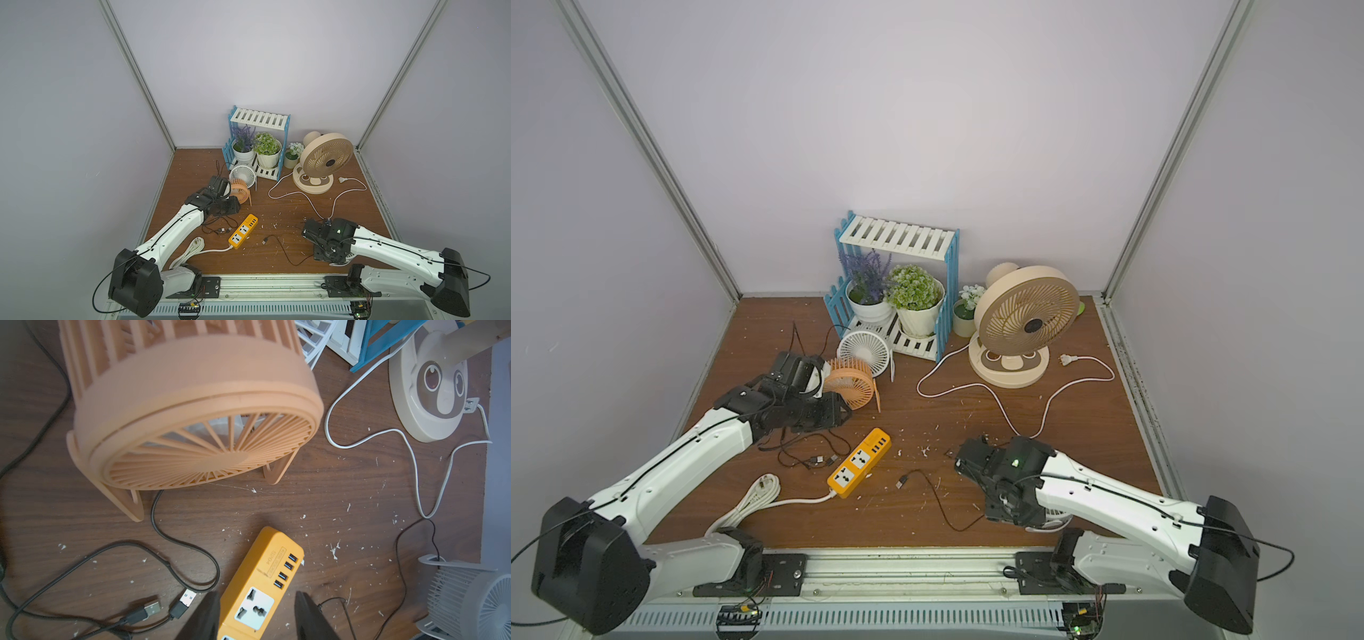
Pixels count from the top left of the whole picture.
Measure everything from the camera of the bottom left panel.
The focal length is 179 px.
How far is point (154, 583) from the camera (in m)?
0.18
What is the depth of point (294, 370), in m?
0.07
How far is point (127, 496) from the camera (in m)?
0.14
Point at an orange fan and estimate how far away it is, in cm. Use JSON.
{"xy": [193, 403], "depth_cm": 6.0}
